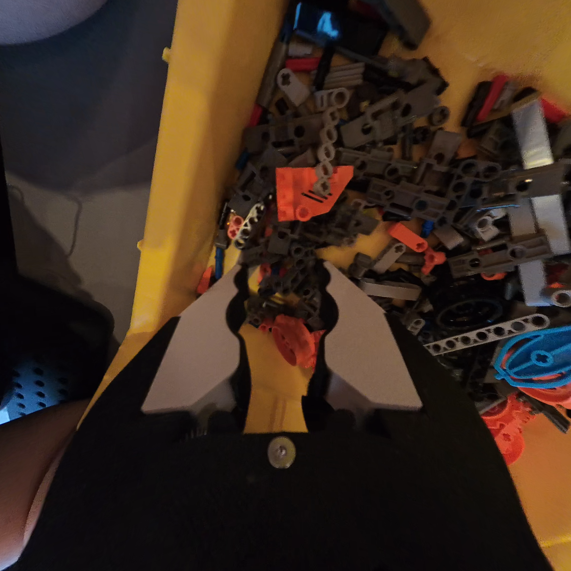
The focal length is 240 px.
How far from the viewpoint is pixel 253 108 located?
117mm

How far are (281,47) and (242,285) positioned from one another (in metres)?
0.105

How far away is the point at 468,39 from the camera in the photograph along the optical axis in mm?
93

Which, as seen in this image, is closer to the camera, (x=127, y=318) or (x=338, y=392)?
(x=338, y=392)

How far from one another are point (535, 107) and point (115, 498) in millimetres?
176

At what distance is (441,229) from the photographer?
0.128 metres

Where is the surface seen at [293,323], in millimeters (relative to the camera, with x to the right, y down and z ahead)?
(6, 25, 158)

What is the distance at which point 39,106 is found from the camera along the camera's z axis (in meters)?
0.133

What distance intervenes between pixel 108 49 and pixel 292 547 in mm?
197

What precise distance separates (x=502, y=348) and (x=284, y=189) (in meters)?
0.142

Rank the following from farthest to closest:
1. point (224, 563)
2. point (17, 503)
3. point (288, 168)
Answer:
1. point (17, 503)
2. point (288, 168)
3. point (224, 563)

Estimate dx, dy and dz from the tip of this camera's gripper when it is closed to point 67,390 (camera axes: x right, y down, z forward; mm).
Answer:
(-217, 119, 87)

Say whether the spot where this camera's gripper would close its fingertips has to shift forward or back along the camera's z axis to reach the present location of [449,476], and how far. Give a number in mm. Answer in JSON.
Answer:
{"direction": "back", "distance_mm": 104}

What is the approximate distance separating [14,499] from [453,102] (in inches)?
14.06

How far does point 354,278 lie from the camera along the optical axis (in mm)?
150

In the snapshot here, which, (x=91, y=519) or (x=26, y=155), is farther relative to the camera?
(x=26, y=155)

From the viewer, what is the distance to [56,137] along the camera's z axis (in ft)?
0.460

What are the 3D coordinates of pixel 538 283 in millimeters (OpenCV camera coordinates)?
(119, -1, 113)

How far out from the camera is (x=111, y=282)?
0.190 m

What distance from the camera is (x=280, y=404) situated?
0.515 feet

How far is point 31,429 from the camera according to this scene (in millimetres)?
197

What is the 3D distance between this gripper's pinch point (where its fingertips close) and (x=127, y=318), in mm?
153

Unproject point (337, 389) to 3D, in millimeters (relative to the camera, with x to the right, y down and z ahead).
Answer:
(15, 30, 69)

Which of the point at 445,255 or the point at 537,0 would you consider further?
the point at 445,255

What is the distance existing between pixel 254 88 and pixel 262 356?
0.158 metres

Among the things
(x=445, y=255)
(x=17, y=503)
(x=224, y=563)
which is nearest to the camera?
(x=224, y=563)

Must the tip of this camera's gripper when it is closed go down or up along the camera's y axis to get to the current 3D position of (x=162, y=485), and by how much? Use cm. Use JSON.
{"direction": "down", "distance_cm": 5.1}
